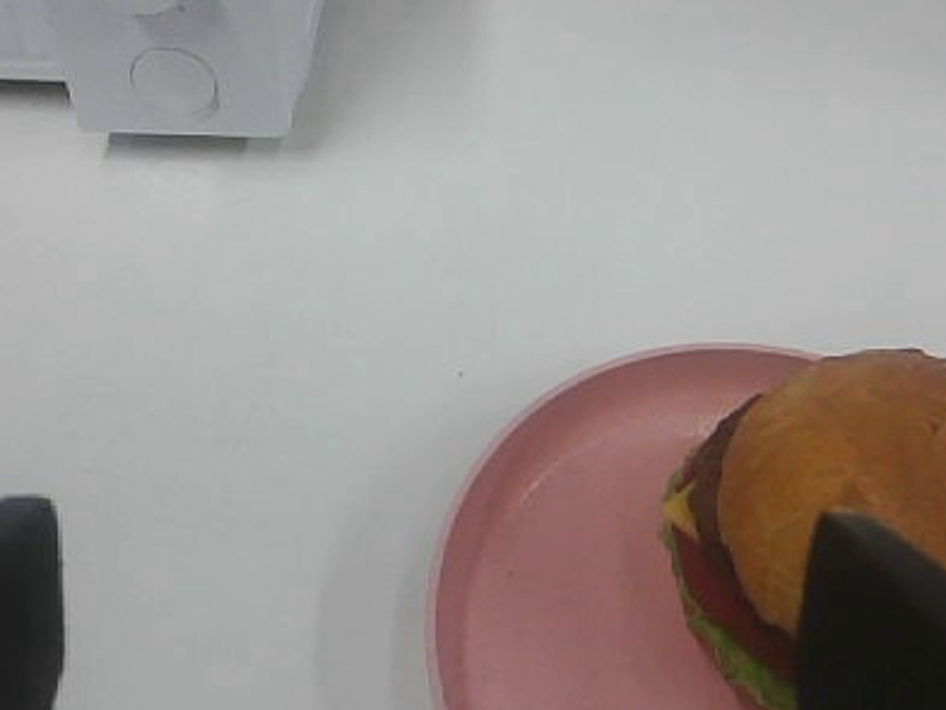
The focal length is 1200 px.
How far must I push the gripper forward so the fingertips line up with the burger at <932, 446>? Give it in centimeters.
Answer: 15.2 centimeters in the pointing direction.
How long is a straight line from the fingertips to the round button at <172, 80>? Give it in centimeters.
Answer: That's about 41.1 centimeters.
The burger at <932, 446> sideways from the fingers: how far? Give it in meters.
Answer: Something like 0.120 meters to the right.
